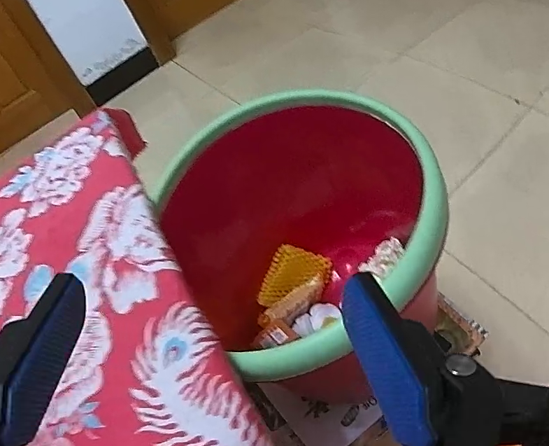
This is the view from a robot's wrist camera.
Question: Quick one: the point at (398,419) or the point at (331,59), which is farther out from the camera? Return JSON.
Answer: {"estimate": "point at (331,59)"}

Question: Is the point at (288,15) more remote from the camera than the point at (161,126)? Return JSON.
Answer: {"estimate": true}

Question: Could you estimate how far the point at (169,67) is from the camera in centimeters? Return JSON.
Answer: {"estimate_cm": 183}

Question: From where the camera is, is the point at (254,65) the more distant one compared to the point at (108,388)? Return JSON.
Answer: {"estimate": true}

